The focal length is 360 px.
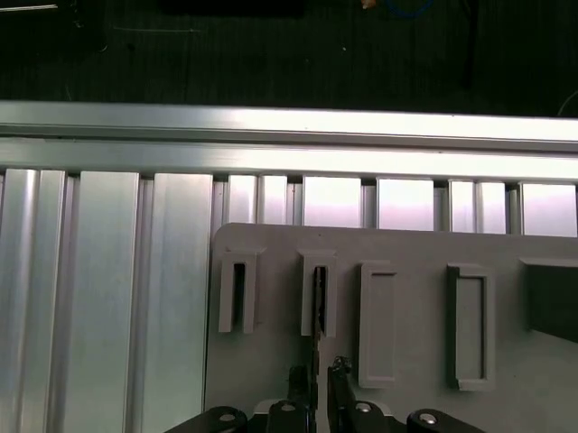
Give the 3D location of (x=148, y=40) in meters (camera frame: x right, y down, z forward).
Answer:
(-0.397, -0.519, 1.012)

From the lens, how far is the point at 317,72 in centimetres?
100.9

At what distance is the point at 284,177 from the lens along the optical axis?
191 millimetres

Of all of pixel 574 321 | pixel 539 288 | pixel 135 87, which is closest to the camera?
pixel 574 321

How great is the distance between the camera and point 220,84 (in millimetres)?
1000

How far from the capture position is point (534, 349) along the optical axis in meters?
0.18

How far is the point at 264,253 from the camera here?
7.15 inches

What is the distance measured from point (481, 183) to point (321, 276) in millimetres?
106

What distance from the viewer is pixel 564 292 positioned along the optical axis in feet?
0.52

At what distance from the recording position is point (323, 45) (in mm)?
1020

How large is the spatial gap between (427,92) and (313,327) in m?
1.02

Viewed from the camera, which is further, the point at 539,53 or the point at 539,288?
the point at 539,53

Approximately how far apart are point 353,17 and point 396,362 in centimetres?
108.9

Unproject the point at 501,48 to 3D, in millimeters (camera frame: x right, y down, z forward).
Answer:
(618, -501, 1022)

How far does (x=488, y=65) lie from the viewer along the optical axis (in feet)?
3.34

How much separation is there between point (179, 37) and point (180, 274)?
1.03 metres

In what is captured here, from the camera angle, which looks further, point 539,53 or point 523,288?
point 539,53

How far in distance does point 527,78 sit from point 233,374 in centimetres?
120.6

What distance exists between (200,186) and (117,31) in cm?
107.6

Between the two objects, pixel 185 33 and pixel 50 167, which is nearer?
pixel 50 167

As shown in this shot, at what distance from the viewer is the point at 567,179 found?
0.20 meters

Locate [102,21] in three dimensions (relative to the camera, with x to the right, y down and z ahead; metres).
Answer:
(-0.533, -0.578, 1.019)

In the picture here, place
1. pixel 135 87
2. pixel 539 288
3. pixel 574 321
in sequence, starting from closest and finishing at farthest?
pixel 574 321 → pixel 539 288 → pixel 135 87
